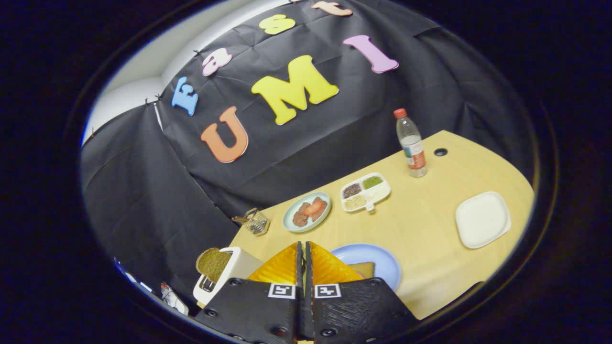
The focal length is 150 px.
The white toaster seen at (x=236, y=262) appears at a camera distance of 22.8cm.
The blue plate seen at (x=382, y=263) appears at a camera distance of 22.4cm.
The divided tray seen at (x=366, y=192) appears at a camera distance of 48.1cm.
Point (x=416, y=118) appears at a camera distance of 62.3cm.
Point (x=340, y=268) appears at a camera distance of 9.2cm.
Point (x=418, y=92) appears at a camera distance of 54.2cm.
